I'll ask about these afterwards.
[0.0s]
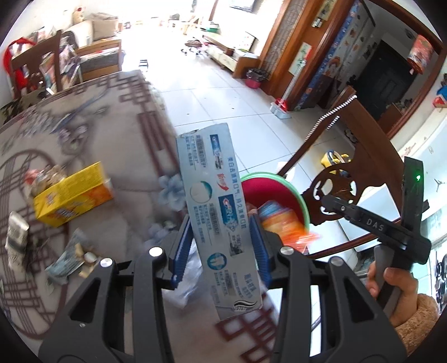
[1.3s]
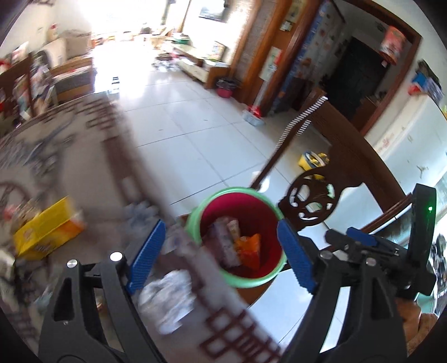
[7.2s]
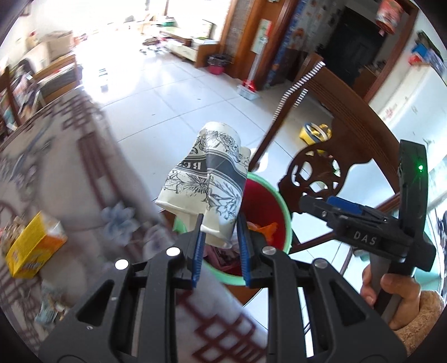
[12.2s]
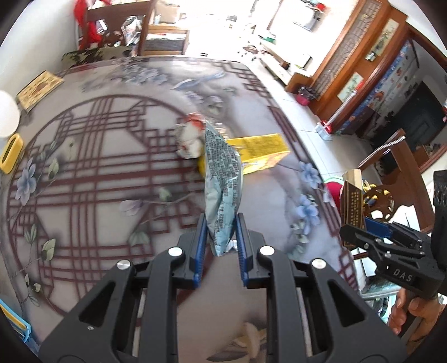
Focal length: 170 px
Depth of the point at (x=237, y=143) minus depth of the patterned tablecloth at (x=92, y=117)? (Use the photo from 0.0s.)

approximately 1181 millimeters

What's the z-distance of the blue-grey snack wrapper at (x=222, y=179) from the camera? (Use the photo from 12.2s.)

approximately 110 millimeters

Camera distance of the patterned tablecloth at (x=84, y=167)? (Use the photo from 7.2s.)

approximately 239 millimeters

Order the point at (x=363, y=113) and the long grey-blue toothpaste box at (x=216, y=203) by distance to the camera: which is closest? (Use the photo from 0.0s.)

the long grey-blue toothpaste box at (x=216, y=203)

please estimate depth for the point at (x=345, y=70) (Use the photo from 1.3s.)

approximately 2373 millimeters

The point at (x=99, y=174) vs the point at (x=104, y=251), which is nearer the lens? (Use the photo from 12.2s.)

the point at (x=104, y=251)

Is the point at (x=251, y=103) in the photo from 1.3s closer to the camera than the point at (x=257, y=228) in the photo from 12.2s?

no

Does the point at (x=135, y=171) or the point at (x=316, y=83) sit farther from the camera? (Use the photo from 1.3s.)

the point at (x=316, y=83)

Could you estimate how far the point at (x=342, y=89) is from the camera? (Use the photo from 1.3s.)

approximately 2603 millimeters

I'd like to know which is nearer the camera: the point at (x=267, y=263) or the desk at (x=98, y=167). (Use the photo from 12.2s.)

the point at (x=267, y=263)

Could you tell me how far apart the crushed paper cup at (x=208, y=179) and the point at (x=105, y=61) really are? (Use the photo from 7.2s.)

approximately 3246 millimeters

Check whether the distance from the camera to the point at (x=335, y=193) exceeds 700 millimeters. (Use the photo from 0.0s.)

no

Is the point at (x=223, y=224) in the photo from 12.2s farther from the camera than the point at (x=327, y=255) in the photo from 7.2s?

no

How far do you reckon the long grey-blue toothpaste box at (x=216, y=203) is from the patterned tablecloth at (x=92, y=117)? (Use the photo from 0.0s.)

approximately 401 millimeters

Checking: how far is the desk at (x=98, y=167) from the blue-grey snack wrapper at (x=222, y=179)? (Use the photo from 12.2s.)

approximately 223 millimeters

